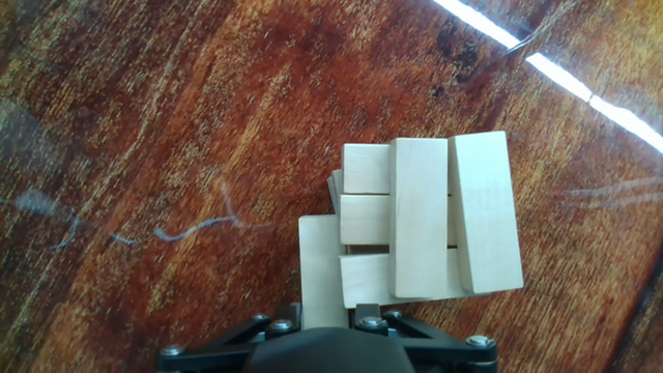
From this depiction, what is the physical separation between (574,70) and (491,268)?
19.7 cm

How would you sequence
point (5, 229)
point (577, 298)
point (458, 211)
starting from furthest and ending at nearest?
point (577, 298) > point (5, 229) > point (458, 211)

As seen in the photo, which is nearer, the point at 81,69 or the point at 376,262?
the point at 376,262

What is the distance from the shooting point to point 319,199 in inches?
12.57

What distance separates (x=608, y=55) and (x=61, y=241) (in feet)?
1.31

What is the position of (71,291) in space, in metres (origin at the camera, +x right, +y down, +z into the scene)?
(-0.168, 0.070, 0.302)

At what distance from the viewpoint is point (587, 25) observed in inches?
13.49

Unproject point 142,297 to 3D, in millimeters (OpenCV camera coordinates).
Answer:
(-125, 75, 306)

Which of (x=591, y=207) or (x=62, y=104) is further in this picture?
(x=591, y=207)

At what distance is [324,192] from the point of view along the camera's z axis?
0.32 m

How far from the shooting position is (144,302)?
1.003ft

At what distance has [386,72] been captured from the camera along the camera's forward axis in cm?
32.7

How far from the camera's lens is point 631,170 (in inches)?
13.46

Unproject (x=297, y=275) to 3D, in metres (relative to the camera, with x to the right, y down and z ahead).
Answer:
(-0.025, 0.063, 0.316)

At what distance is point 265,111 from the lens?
31.8cm

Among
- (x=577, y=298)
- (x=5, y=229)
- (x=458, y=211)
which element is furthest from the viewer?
(x=577, y=298)

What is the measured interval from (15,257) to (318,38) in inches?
9.58

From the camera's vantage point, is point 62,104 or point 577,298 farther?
point 577,298

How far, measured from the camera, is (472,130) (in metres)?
0.33

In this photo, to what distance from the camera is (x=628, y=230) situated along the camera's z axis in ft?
1.11

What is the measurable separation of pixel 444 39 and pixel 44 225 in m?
0.30

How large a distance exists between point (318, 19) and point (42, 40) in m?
0.18

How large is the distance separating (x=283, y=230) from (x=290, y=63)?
11.4cm
